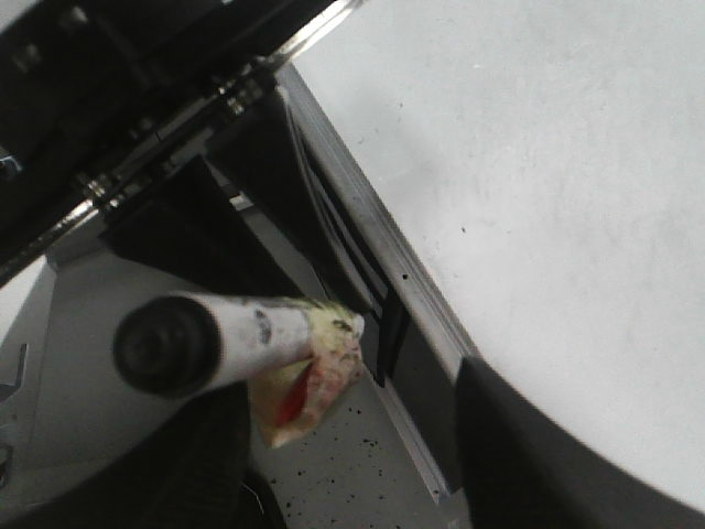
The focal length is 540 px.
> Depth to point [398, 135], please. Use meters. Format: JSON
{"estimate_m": 0.297}
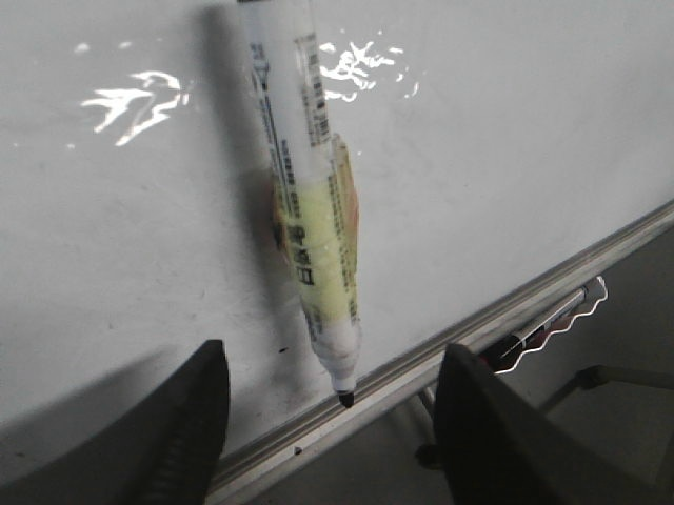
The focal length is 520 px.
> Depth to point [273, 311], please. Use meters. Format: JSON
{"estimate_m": 0.152}
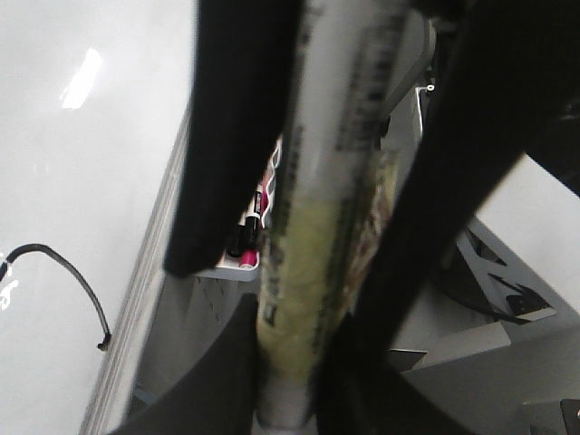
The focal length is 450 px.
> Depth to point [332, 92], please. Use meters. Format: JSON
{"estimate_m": 0.060}
